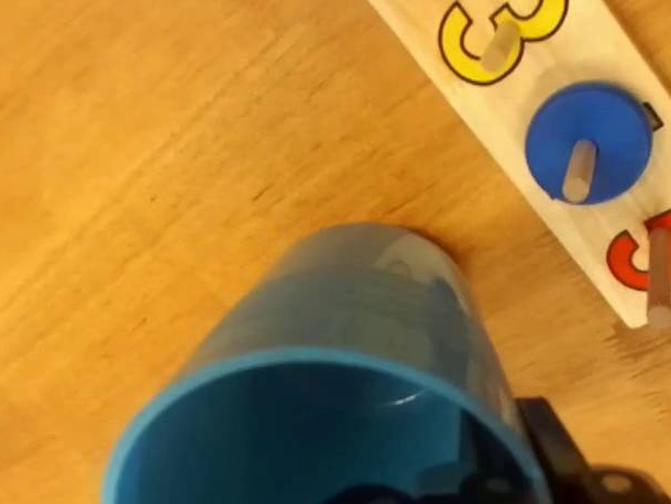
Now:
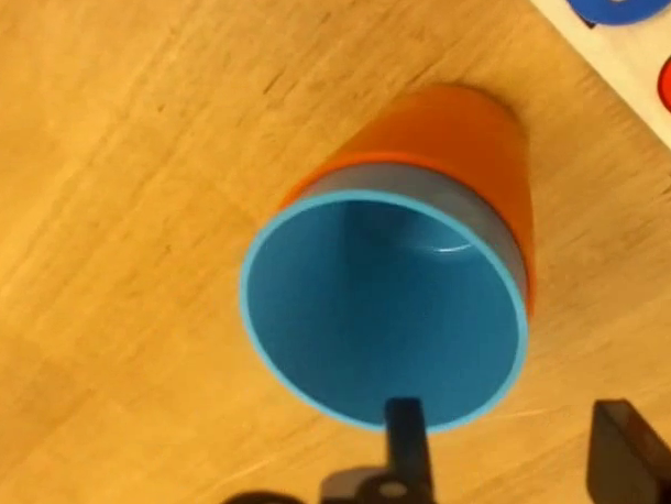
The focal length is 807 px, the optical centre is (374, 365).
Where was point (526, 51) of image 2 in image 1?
[494, 203]
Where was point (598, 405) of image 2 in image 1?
moved
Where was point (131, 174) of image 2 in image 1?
[117, 251]
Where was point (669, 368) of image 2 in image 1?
hidden
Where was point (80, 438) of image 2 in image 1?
[35, 478]
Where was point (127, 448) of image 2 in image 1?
[79, 493]
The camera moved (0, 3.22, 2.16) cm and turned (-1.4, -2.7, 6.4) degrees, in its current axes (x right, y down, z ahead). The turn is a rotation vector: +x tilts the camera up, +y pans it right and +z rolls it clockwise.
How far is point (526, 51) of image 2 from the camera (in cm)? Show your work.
In image 1: (494, 203)
Lens distortion: small
With the camera's turn undone = (494, 203) rotated by (1.4, 2.7, -6.4) degrees = (514, 166)
Shift in y = 166 − 51 = 115 px
Pixels from centre = 166 − 365 = -199 px
Depth = (focal length × move down − pixels from centre × move ahead) / shift = (807 × 3.22 − (-199) × 2.16) / 115 = (2598.54 − (-429.84)) / 115 = 3028.38 / 115 = 26.3 cm
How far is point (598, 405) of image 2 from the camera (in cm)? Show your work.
In image 1: it moved, so can't triangulate
Estimated depth ≈ 17.2 cm
